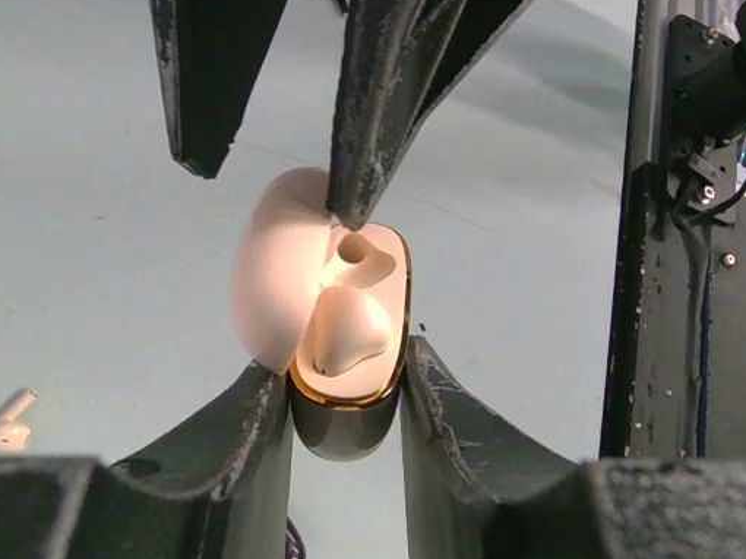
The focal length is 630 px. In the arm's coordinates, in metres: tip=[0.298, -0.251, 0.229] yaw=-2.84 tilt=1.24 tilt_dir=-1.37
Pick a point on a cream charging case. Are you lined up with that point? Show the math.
Cream charging case: pixel (322, 310)
Where the gripper would land if lowered straight down: (353, 352)
Offset right in the image ≈ -0.015 m
Offset up in the image ≈ 0.000 m
Image right, in the arm's axes = (cos(yaw), sin(yaw)) = (cos(-2.84), sin(-2.84)) = (-0.955, -0.297)
Image up, in the arm's axes = (-sin(yaw), cos(yaw)) = (0.297, -0.955)
Move = offset right × image right + offset up × image up = -0.015 × (-0.955, -0.297) + 0.000 × (0.297, -0.955) = (0.014, 0.004) m
Goal = tip + move = (0.298, -0.251) + (0.014, 0.004) = (0.312, -0.247) m
Length of the move = √(0.014² + 0.004²) = 0.015 m
Lined up (within 0.02 m)? 0.015 < 0.02, so yes
